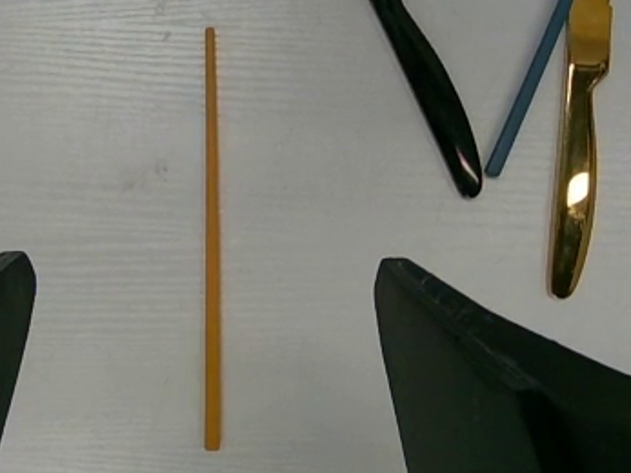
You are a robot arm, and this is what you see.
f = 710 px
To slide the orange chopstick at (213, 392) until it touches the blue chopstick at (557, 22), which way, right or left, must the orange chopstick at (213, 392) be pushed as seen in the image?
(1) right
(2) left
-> 1
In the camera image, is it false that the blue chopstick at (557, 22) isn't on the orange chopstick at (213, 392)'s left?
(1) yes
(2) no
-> 2
